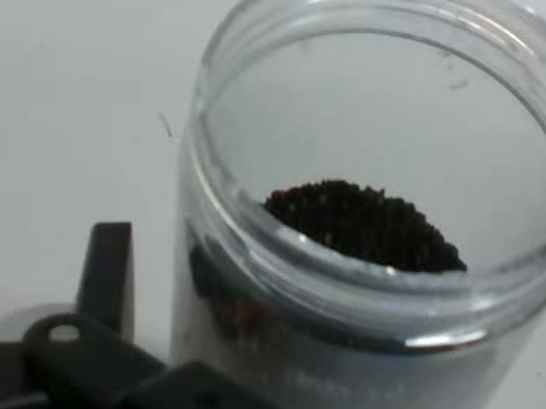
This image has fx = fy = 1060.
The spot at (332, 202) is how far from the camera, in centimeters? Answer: I'd estimate 21.2 centimeters.
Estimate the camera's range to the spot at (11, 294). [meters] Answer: 0.333 meters or so.
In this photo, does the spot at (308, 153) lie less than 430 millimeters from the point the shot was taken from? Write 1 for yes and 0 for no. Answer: 1
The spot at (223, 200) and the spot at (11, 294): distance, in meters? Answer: Just about 0.197 meters.
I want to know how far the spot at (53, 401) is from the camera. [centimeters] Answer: The spot at (53, 401) sits about 13.4 centimeters away.
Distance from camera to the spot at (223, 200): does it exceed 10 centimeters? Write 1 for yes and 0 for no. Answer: 1
